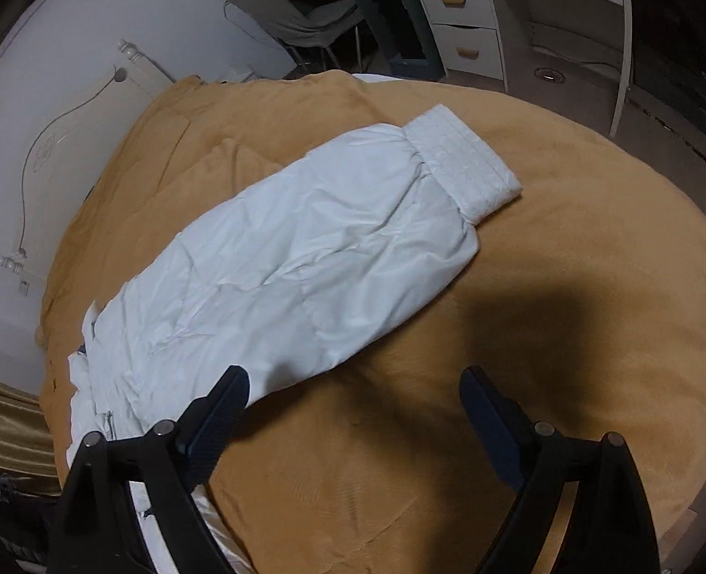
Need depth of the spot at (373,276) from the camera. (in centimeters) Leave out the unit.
18.2

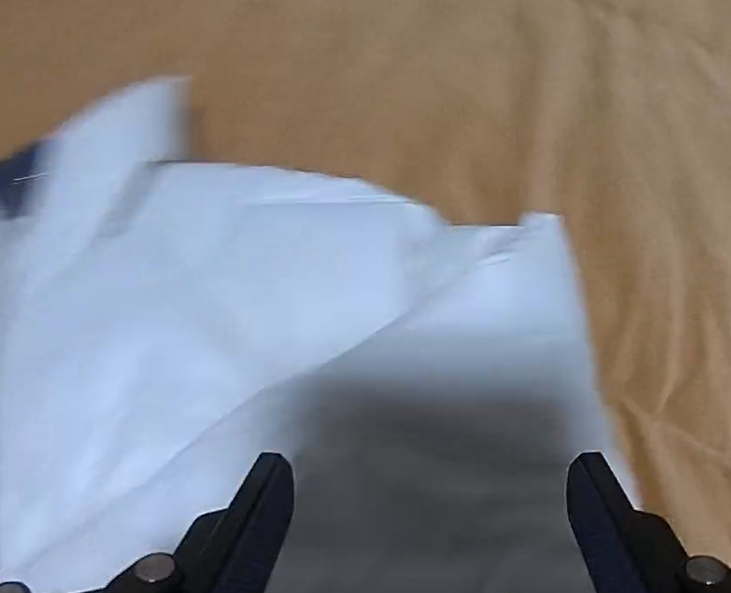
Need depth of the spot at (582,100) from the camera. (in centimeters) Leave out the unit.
29.9

